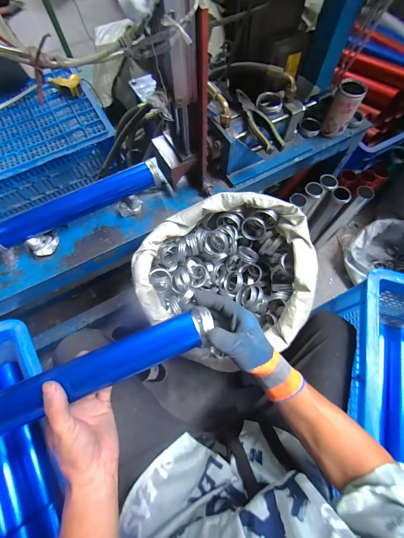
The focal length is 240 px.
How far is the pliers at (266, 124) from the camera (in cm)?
54.3
